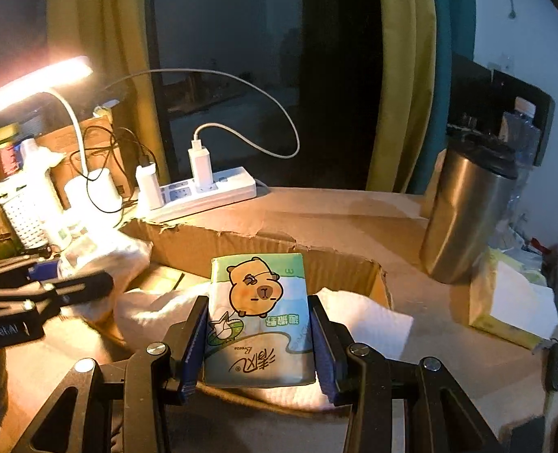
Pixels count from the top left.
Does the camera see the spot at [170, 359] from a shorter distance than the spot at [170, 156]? yes
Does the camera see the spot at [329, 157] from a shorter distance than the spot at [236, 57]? no
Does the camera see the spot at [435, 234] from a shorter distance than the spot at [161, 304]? no
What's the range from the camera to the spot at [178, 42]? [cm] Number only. 49.3
